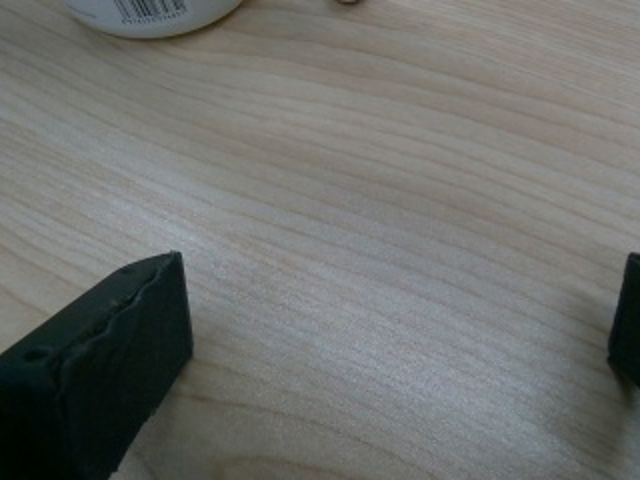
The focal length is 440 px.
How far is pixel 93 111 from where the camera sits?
0.442ft

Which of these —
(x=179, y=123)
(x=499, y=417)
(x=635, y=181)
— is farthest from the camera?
(x=179, y=123)

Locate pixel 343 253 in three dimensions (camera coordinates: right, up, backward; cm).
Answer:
(0.6, -0.3, -10.6)

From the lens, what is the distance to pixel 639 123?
0.116 m

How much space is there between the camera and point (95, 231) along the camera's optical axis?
0.115m

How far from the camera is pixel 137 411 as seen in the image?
71mm

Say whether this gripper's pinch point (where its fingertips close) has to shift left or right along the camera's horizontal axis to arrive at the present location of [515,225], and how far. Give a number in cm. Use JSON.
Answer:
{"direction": "right", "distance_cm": 2.9}

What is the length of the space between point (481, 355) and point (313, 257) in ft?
0.146

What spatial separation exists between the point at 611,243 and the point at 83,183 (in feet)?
0.451

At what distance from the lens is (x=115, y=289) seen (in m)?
0.072

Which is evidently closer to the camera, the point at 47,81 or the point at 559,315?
the point at 559,315

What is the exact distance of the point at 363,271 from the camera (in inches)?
4.06

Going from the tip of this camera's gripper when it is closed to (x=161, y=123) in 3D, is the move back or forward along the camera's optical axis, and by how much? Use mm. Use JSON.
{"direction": "forward", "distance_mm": 19}

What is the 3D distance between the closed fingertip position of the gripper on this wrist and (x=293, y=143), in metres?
0.045

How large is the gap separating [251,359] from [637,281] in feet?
0.253

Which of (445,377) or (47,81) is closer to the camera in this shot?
(445,377)

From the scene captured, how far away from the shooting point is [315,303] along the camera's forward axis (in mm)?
101

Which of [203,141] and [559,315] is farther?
[203,141]

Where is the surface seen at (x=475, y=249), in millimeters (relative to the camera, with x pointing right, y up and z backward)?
(38, -2, -103)

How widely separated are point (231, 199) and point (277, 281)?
2.7cm

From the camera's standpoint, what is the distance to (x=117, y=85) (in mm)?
139

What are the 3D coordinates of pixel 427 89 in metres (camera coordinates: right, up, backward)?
(0.032, 0.045, -0.128)

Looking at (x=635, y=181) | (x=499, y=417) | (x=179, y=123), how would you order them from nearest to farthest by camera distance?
(x=499, y=417) < (x=635, y=181) < (x=179, y=123)

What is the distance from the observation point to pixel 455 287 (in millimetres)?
99

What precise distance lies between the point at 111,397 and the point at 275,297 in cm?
4.3

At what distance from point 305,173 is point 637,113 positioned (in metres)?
0.098

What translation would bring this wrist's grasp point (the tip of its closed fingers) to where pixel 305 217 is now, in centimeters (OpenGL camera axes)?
(-2.3, 1.2, 0.0)
